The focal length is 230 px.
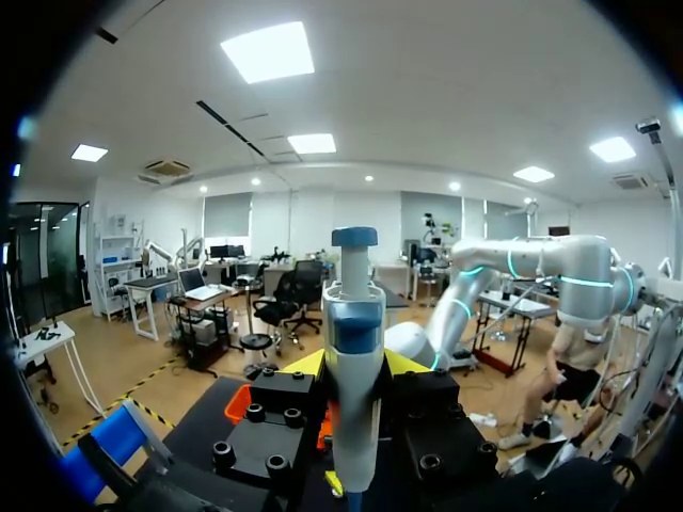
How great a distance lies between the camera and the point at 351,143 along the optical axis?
2.812 metres

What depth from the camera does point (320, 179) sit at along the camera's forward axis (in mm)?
4346

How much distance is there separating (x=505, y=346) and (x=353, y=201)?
13.937ft

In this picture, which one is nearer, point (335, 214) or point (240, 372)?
point (240, 372)

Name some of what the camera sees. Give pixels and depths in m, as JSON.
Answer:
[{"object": "pipette", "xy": [354, 373], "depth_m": 0.077}]

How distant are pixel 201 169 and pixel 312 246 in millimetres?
2990

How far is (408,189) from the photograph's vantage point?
4934 mm

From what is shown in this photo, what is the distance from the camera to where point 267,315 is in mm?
2125

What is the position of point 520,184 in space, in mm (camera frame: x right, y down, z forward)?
(3430, -1710, 3494)

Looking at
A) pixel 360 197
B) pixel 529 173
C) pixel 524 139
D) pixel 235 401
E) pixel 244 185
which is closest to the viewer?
pixel 235 401

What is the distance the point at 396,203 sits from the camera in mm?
5162

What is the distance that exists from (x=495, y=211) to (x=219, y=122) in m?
6.214

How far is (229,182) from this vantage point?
3.993 meters

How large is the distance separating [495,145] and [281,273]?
12.858 feet

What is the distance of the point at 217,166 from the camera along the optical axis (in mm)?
3232

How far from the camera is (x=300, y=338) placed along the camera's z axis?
9.026 ft

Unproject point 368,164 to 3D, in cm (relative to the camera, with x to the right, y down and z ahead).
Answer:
(25.9, -169.5, 348.2)

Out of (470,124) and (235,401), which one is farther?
(470,124)
